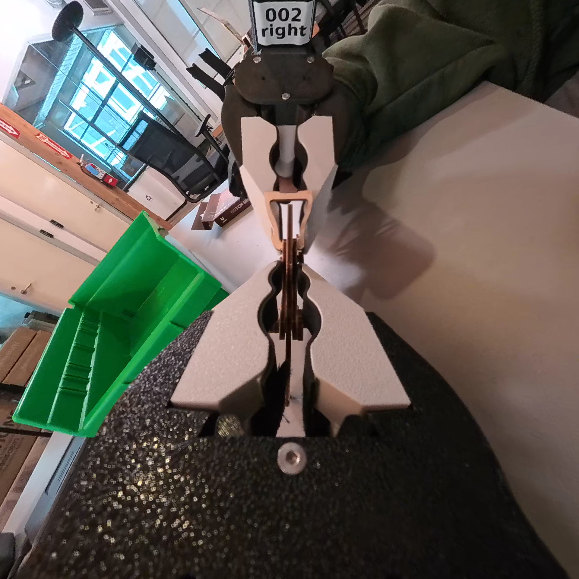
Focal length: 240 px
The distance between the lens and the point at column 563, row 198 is 13 cm.
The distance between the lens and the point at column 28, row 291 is 308 cm.
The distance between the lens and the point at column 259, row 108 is 18 cm.
